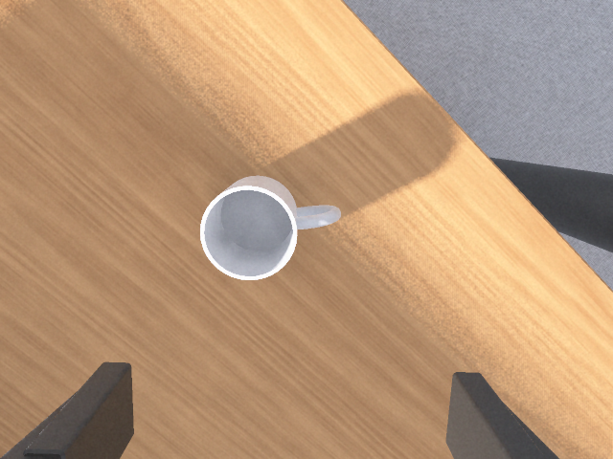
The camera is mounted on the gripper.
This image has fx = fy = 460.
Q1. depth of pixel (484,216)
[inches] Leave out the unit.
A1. 16.8

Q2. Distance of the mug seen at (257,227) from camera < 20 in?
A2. Yep.

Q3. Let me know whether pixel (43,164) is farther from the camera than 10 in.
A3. Yep.

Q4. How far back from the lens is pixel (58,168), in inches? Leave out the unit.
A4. 16.2

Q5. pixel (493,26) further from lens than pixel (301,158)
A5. Yep.

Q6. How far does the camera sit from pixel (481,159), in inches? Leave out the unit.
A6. 16.4

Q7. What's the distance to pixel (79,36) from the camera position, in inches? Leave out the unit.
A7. 15.3

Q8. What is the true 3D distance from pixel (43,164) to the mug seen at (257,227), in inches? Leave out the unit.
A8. 7.8

